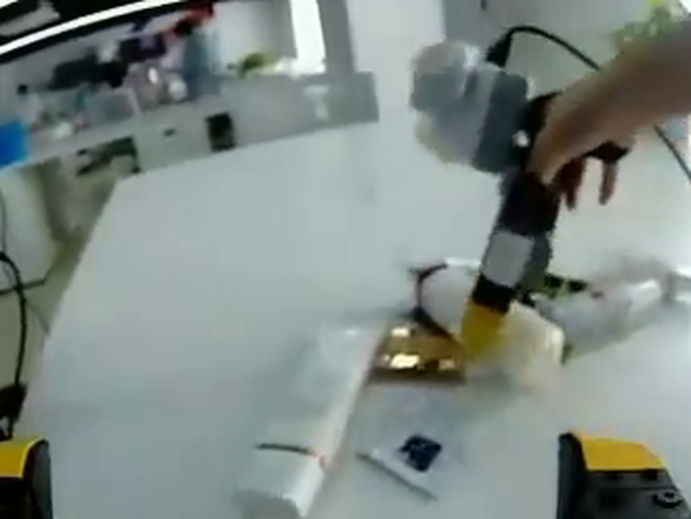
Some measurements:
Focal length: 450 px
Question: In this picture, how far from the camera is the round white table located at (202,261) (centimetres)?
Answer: 52.1 cm.

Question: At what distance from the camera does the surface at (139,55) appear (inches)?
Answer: 161.4 in.

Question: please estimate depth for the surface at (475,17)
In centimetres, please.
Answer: 286.3 cm.

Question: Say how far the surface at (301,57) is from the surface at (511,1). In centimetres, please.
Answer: 266.5 cm.

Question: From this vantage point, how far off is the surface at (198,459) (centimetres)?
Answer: 25.5 cm.

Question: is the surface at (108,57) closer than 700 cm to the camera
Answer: Yes.

